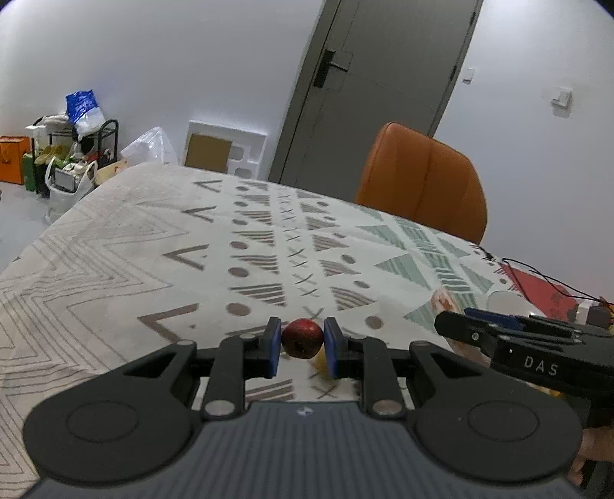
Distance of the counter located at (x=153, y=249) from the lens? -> 9.5 inches.
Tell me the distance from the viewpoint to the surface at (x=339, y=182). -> 66.2 inches.
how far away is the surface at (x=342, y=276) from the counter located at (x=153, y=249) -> 7.5 inches.
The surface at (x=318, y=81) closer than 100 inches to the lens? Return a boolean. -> True
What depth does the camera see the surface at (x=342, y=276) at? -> 11.5 inches.
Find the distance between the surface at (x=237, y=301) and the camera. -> 8.7 inches.
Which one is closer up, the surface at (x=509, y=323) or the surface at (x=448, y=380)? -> The surface at (x=448, y=380).
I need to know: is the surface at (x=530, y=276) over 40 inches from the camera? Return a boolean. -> False
